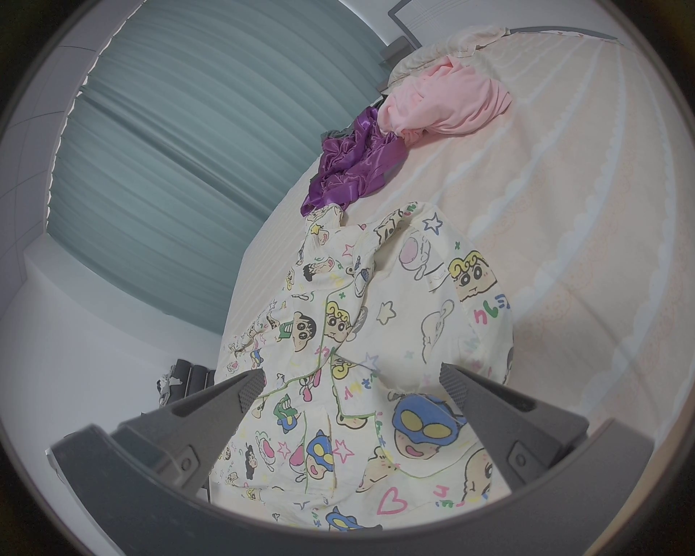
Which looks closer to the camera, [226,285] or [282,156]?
[282,156]

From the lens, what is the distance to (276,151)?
1.160 metres

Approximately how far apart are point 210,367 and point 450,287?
2.365 m

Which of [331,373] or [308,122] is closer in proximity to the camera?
[331,373]

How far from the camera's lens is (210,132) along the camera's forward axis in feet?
3.007

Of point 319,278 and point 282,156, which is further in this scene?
point 282,156

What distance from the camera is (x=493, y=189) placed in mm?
148

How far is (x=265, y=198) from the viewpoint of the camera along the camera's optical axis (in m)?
1.346

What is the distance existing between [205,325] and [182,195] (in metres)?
1.487

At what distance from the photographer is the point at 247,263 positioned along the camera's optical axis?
0.937 m

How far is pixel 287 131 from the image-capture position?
1101 mm

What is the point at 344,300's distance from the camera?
221 mm

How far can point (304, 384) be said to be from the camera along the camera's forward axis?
0.201 m

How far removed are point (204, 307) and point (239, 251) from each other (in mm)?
837

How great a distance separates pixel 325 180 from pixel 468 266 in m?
0.373

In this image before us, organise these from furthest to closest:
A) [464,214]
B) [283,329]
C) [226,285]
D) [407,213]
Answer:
[226,285] > [283,329] > [407,213] > [464,214]

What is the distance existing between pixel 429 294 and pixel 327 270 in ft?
0.520

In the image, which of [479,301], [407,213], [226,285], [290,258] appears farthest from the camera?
[226,285]

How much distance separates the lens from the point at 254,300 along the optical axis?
523mm

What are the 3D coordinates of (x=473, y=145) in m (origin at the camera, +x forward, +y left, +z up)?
(0.190, -0.171, 0.179)

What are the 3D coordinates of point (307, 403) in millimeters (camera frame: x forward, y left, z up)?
(185, 45, -141)

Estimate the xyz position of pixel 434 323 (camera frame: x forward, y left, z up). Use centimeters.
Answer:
(13.9, -7.0, -3.6)

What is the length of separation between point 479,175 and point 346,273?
201mm
